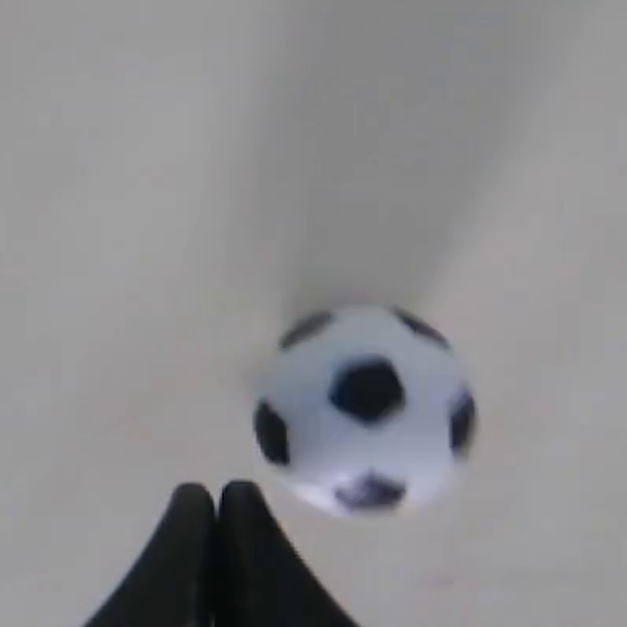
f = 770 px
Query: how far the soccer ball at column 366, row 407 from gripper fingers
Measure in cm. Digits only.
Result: 3.1
